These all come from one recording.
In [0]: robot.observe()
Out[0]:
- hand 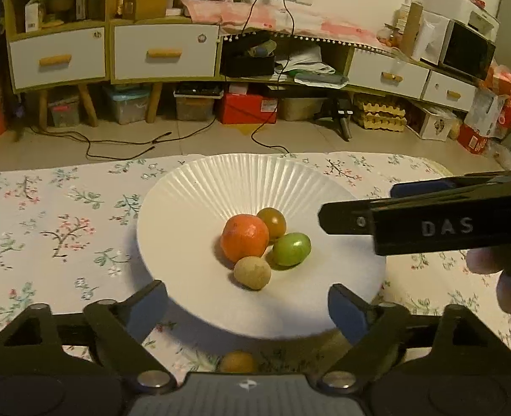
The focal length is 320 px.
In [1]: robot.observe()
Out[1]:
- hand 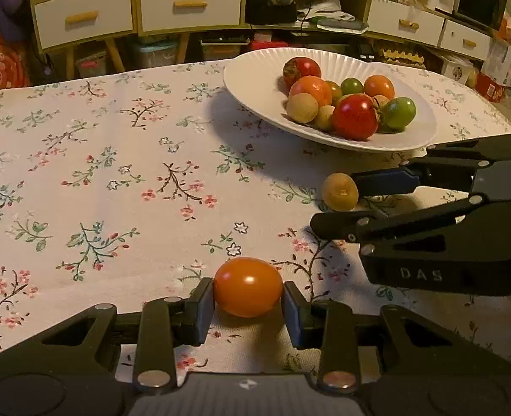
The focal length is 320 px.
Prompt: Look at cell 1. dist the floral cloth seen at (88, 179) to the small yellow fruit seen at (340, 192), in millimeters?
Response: Approximately 190 millimeters

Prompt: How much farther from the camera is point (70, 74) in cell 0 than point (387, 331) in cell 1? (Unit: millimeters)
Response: 804 millimeters

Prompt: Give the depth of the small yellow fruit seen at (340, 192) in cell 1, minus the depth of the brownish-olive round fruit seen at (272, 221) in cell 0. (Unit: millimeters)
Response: -71 millimeters

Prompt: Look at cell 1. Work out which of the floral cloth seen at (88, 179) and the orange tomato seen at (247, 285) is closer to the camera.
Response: The orange tomato

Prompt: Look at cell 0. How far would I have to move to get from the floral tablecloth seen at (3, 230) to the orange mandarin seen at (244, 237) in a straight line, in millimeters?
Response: Approximately 249 millimeters

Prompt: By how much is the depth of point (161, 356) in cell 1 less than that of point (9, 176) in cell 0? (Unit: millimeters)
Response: 236 millimeters

